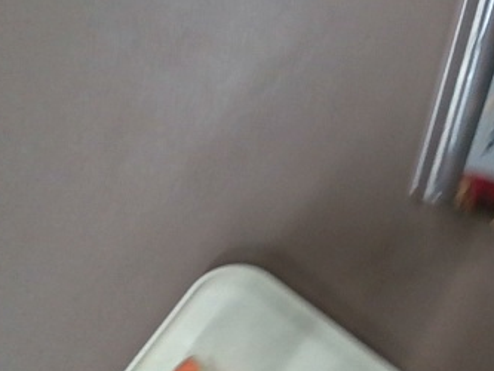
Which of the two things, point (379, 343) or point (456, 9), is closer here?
point (456, 9)

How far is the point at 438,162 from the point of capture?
13.45 inches

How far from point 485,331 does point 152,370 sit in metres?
0.217

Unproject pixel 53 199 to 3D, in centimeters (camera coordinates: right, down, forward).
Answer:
(-11.4, 0.9, 35.2)

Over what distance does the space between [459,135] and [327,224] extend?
9.5cm

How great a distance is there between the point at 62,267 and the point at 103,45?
0.135m

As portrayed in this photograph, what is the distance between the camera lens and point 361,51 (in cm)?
33.7

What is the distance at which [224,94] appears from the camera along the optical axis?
1.122ft

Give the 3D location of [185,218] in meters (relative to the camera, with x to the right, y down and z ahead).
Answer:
(-0.036, 0.021, 0.351)

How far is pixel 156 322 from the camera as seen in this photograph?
1.180ft

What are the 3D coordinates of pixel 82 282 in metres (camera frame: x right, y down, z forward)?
(-0.101, 0.061, 0.358)

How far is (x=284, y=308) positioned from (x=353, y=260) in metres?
0.053

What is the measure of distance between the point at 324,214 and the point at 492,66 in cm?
13.1

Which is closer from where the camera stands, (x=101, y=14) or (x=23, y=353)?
(x=101, y=14)

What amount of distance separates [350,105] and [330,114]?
13 millimetres

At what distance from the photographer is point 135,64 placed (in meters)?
0.342

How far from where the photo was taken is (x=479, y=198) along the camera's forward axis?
0.283 metres

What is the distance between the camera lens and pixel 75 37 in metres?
0.341

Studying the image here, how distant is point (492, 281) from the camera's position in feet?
1.150

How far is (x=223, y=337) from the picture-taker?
0.356 metres

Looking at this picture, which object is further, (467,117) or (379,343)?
(379,343)
